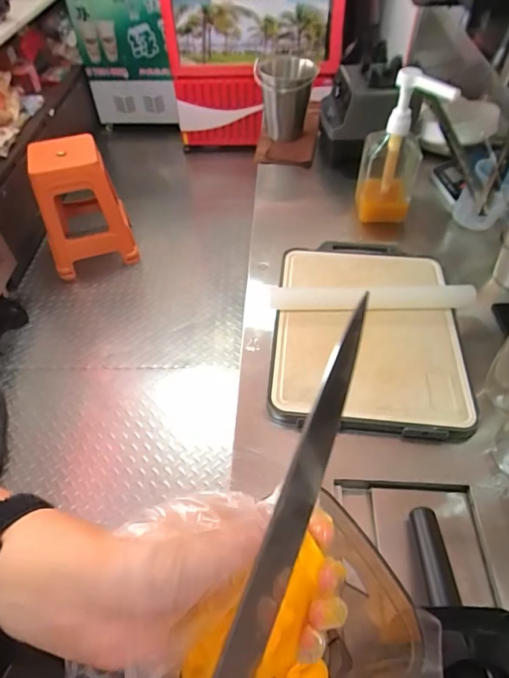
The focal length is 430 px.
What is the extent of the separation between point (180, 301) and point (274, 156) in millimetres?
934

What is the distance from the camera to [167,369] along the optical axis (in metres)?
1.634

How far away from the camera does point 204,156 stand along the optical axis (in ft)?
8.418

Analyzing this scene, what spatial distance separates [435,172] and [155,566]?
1080 mm

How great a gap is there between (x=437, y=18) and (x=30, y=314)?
1.754 meters

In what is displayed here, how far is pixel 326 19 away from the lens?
7.028ft

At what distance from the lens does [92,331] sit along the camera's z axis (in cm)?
179.6

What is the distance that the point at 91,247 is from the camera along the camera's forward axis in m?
1.907

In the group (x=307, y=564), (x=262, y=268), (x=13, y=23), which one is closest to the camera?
(x=307, y=564)

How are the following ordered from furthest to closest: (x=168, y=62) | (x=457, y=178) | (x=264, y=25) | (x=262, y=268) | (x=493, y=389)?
(x=168, y=62), (x=264, y=25), (x=457, y=178), (x=262, y=268), (x=493, y=389)

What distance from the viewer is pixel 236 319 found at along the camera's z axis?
5.741 feet

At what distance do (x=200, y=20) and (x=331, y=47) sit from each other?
2.433 ft

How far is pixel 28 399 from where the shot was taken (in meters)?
1.578

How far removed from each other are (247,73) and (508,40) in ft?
5.835

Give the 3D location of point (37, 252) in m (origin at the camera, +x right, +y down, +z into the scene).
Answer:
(-0.983, -0.395, 1.956)

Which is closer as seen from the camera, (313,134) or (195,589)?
(195,589)

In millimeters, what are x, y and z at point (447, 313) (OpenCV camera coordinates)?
(327, -43, 728)

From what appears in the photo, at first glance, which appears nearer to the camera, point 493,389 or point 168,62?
point 493,389

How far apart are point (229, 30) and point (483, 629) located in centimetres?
253.3

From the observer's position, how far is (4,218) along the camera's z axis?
6.175 feet

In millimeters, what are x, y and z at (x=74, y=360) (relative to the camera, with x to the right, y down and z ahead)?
(-707, 83, 1694)

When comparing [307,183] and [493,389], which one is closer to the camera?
[493,389]

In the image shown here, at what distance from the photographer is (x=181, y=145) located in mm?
2643
